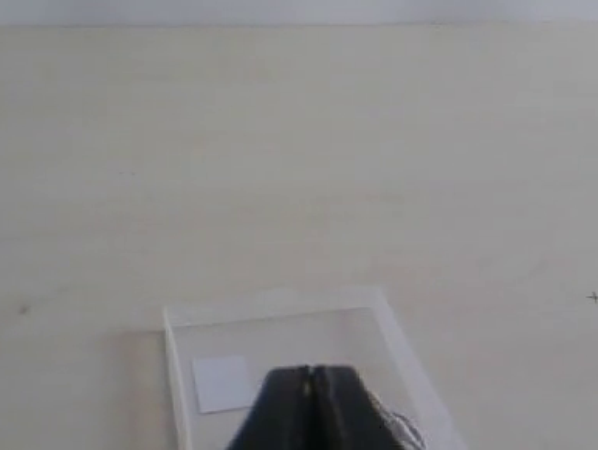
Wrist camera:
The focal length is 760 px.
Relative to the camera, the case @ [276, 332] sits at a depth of 14.8 inches.
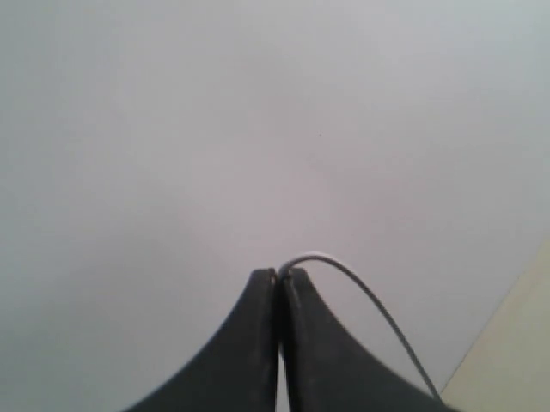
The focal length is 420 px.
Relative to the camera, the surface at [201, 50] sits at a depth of 23.6 inches.
